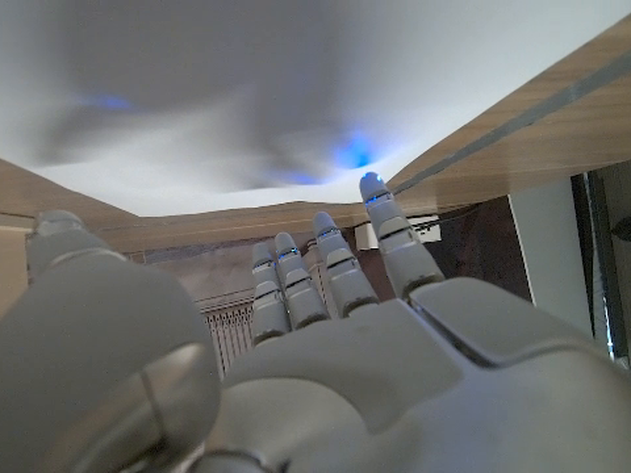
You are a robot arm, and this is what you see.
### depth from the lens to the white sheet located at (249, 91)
Approx. 100 mm.

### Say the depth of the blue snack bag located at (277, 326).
I can't tell, because I don't see any blue snack bag.

